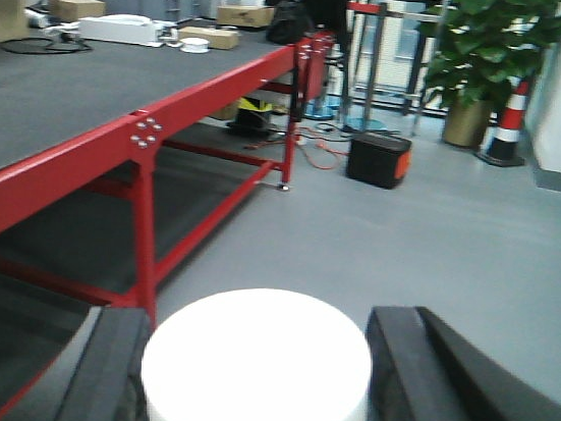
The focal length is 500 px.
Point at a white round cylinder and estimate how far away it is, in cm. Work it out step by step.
Pixel: (256, 374)
Edges: (143, 377), (369, 377)
Size in the image = 369 - 143 = 226 px
Real size ≈ 4.4 cm
Distance = focal length × real size / size in the image = 500 × 4.4 / 226 = 9.7 cm
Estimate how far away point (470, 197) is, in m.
2.755
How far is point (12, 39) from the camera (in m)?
2.001
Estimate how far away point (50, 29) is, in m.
2.191
